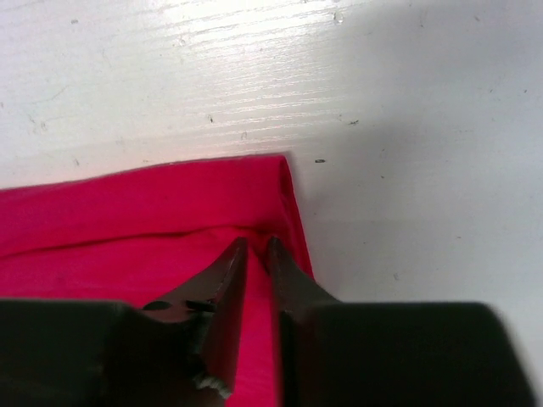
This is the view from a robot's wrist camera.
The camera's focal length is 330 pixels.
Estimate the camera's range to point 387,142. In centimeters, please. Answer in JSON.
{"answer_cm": 13.6}
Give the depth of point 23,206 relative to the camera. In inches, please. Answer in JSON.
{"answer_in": 7.5}
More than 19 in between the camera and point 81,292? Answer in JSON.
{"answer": false}
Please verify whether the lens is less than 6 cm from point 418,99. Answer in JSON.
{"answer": false}
